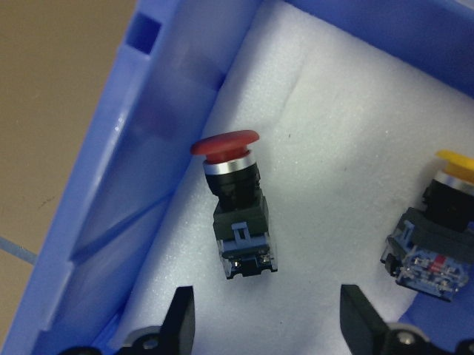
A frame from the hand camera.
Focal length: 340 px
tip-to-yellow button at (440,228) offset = 9.5 centimeters right / 2.8 centimeters up / 2.4 centimeters forward.
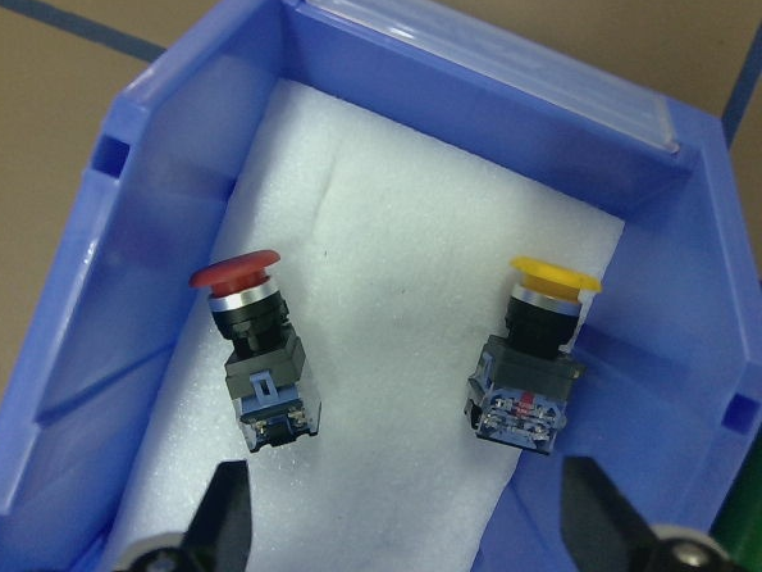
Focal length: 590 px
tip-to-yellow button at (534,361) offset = 6.2 centimeters right / 0.9 centimeters up / 8.6 centimeters forward.
